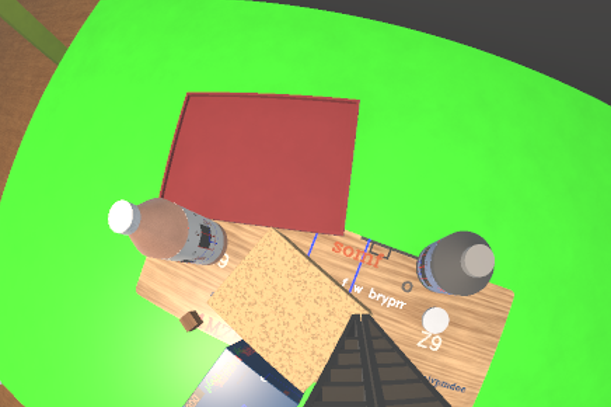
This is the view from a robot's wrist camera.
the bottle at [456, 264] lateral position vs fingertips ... right 11cm
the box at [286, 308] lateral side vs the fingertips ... left
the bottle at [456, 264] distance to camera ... 32cm
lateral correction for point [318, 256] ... left 3cm
